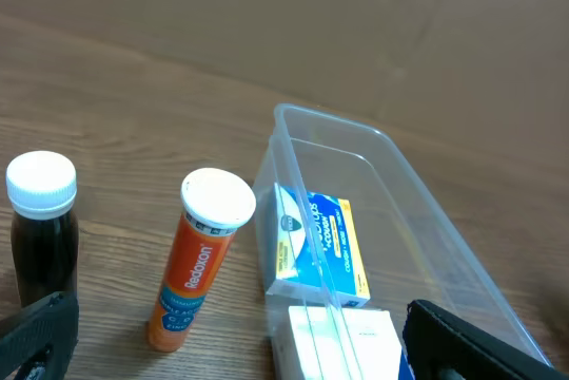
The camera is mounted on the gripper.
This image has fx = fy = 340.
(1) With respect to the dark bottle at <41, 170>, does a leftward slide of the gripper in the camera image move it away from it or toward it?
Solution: Toward it.
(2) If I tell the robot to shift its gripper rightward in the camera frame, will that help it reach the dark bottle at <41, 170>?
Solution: No.
